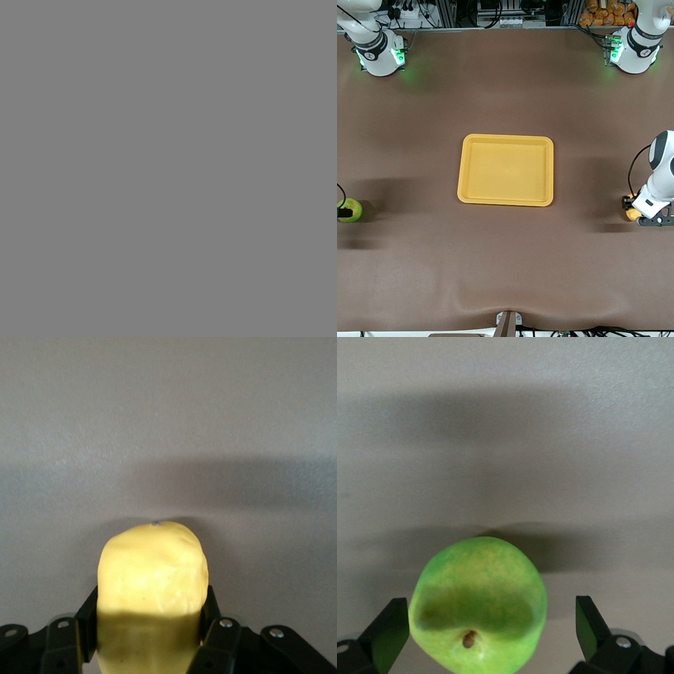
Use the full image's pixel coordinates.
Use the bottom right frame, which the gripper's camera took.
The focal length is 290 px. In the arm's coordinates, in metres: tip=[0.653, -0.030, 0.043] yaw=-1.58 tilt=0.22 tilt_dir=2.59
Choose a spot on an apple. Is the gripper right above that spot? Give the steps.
Apple: pixel (479, 607)
Going straight down, the gripper lands at: (492, 602)
Offset right in the picture ≈ -0.003 m
Offset up in the picture ≈ 0.011 m
Picture right, in the arm's axes = (cos(yaw), sin(yaw)) = (cos(-1.58), sin(-1.58)) = (-0.009, -1.000)
Picture up, in the arm's axes = (-sin(yaw), cos(yaw)) = (1.000, -0.009)
Move = offset right * picture right + offset up * picture up = -0.003 * (-0.009, -1.000) + 0.011 * (1.000, -0.009) = (0.011, 0.003) m
Goal = tip + move = (0.653, -0.030) + (0.011, 0.003) = (0.664, -0.027) m
Distance to move = sqrt(0.011^2 + 0.003^2) = 0.011 m
Lined up (within 0.02 m)? 0.011 < 0.02, so yes
